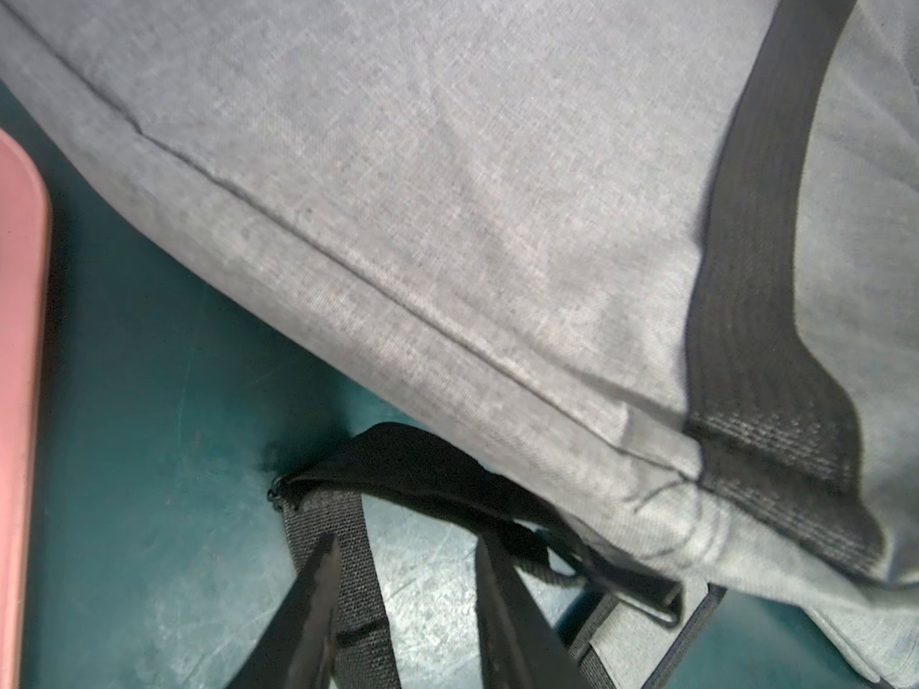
In normalised coordinates running from -1 at the right edge to +1 at the left edge, is the bag at (615, 219)'s horizontal coordinate positive or negative?
negative
The bag at (615, 219) lands on which side, left or right, if the image is flipped side-to-side?
left
